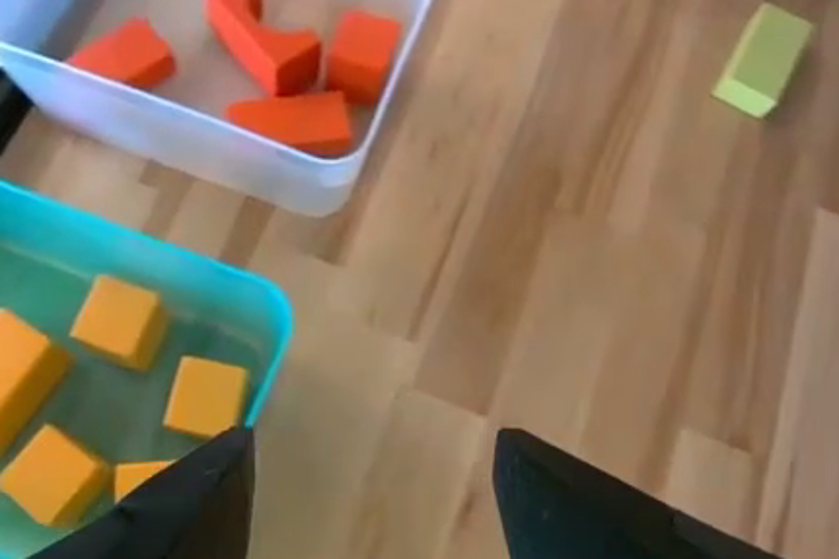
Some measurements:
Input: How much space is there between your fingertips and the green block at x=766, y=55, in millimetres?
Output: About 376 mm.
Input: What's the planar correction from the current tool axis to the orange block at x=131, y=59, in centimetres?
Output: Move the gripper 11.0 cm to the left and 8.5 cm up.
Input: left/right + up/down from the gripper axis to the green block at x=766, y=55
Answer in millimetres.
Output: In the tool frame, pointing the fingers straight at the green block at x=766, y=55 calls for a shift of 230 mm to the right and 91 mm up.
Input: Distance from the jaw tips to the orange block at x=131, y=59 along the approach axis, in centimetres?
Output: 25.0 cm from the fingertips.
